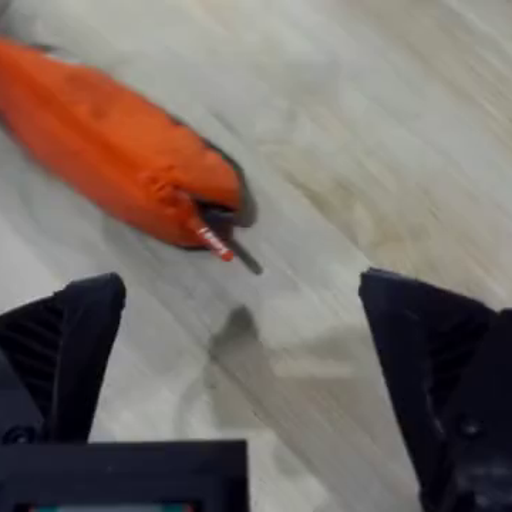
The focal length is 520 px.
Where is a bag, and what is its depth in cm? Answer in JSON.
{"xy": [98, 135], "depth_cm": 32.6}
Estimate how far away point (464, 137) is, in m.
0.382
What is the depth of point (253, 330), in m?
0.386
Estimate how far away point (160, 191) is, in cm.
31.6
